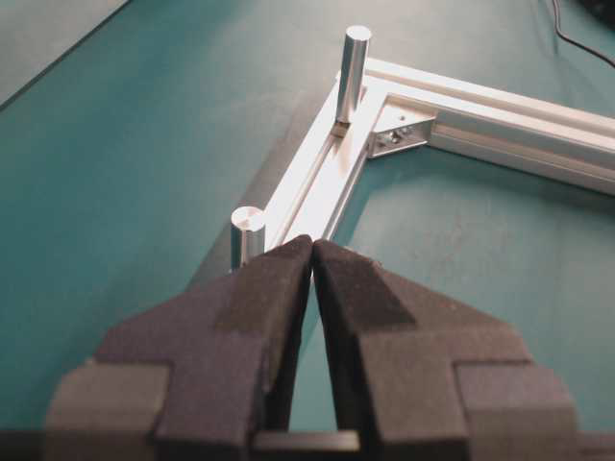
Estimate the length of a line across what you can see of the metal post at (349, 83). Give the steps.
Physical size ≈ 5.3 cm
Opposite edges: (343, 123), (360, 25)
Size in pixels = sqrt((360 - 343)^2 + (123 - 25)^2) = 99 px
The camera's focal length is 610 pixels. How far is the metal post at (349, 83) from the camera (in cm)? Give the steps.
Depth = focal length * physical size / size in pixels = 610 * 5.3 / 99 = 32.7 cm
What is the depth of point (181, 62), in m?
0.428
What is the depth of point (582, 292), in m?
0.299
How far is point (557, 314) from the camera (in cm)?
28.8
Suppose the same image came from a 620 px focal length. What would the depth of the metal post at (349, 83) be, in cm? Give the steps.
Depth = focal length * physical size / size in pixels = 620 * 5.3 / 99 = 33.2 cm
